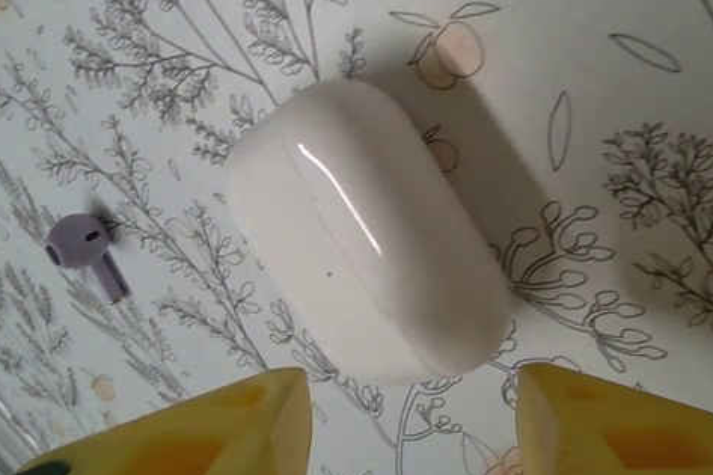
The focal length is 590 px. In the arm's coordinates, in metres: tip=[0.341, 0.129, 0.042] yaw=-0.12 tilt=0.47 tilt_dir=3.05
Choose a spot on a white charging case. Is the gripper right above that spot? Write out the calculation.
White charging case: at (368, 234)
Where the gripper would land: (443, 346)
Gap right in the image ~ -0.013 m
Gap up in the image ~ 0.020 m
Image right, in the arm's axes = (cos(yaw), sin(yaw)) = (cos(-0.12), sin(-0.12)) = (0.993, -0.120)
Image up, in the arm's axes = (-sin(yaw), cos(yaw)) = (0.120, 0.993)
Move = gap right * image right + gap up * image up = -0.013 * (0.993, -0.120) + 0.020 * (0.120, 0.993) = (-0.011, 0.021) m
New position = tip + move = (0.341, 0.129) + (-0.011, 0.021) = (0.330, 0.150) m
Length of the move = sqrt((-0.011)**2 + 0.021**2) = 0.024 m
Lined up (within 0.02 m)? 0.024 >= 0.02, so no
